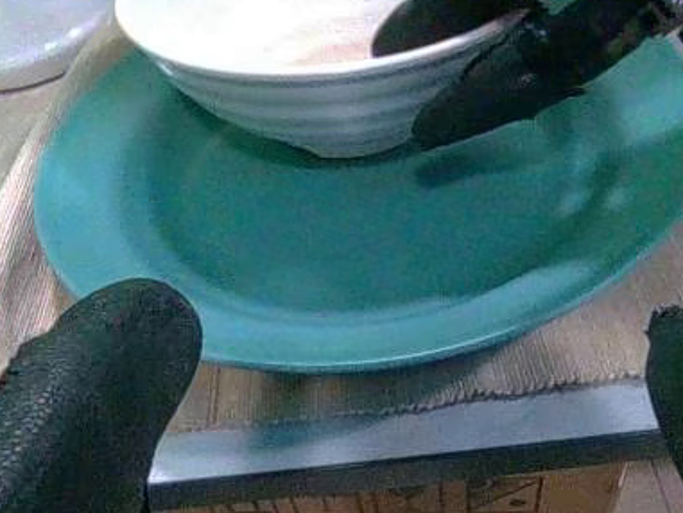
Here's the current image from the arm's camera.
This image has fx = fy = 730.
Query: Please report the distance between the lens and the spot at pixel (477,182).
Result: 242 millimeters
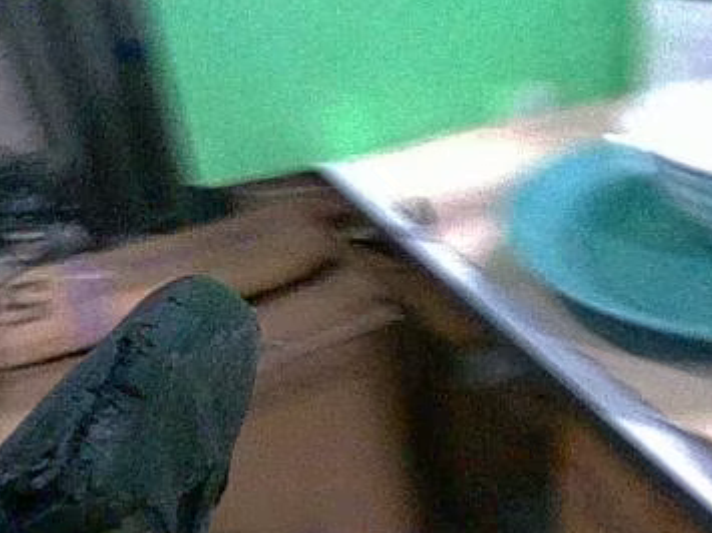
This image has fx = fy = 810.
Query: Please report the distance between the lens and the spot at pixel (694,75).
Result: 513 millimeters
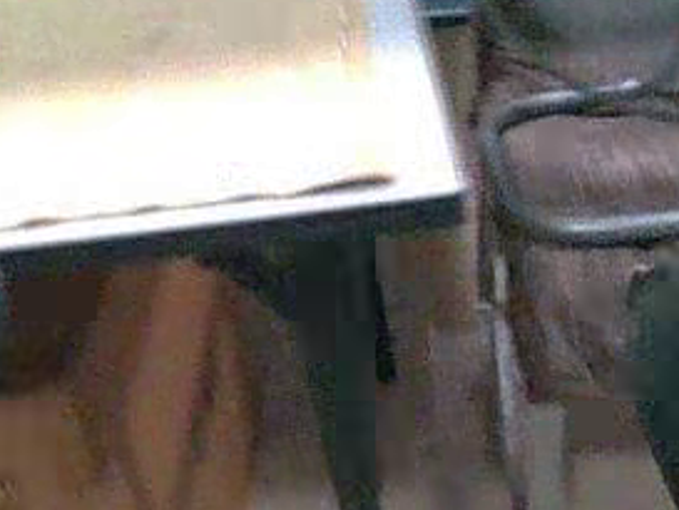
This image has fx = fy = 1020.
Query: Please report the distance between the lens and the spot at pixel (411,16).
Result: 484 millimeters
